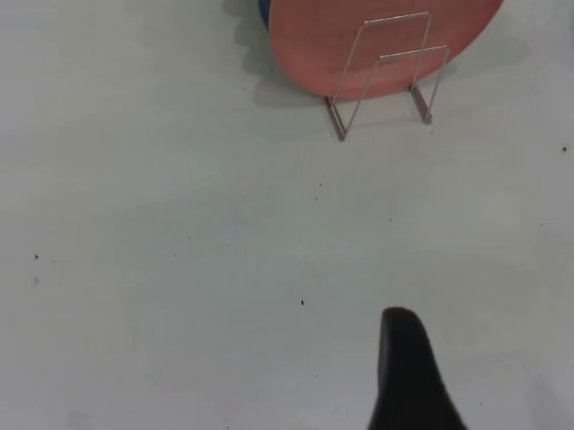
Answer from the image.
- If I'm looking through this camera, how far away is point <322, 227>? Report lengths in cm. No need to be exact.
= 47
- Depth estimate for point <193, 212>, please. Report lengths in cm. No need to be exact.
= 47
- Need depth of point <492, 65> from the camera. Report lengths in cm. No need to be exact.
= 55
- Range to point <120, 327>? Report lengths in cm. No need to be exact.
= 42
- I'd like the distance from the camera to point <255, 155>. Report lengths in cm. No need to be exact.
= 49
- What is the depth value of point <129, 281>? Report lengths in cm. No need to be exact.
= 44
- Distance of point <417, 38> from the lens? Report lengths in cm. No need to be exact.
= 48
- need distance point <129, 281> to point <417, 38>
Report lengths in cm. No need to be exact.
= 32
